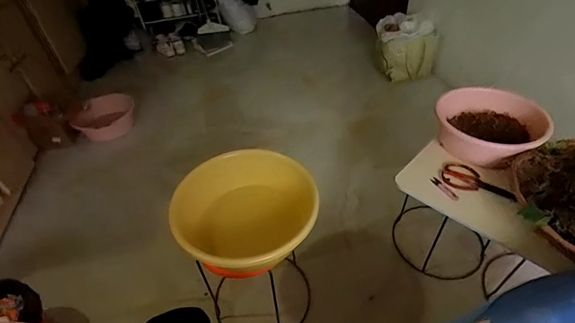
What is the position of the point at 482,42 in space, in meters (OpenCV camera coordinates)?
(1.003, -0.612, 1.735)

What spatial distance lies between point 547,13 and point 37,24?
3.00m

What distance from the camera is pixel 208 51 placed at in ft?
7.22

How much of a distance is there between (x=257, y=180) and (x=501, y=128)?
2.531ft

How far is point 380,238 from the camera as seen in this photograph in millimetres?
1308

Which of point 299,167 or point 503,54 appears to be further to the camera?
point 503,54

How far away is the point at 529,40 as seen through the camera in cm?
164.9

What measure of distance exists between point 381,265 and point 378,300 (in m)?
0.12

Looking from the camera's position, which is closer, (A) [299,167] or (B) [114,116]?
(A) [299,167]

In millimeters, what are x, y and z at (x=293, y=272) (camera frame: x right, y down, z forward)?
(25, 432, 1314)

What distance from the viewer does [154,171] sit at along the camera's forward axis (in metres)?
1.89

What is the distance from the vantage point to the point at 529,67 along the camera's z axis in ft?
5.50

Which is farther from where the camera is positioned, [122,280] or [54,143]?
[54,143]

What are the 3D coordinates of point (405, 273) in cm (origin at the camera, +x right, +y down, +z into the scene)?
(42.5, 40.3, 120.9)

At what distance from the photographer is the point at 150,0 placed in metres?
2.09

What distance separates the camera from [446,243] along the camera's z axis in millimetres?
1299

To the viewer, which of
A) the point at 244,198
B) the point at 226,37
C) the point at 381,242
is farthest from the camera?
the point at 226,37

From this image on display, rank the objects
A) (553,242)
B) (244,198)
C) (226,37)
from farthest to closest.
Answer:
1. (226,37)
2. (244,198)
3. (553,242)

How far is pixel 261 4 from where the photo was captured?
223.7 centimetres

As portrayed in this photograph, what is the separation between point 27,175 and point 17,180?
4.9 cm

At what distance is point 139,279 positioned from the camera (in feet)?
4.88

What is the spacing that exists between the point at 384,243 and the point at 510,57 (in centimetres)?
121.1

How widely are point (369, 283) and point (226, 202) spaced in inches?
24.65
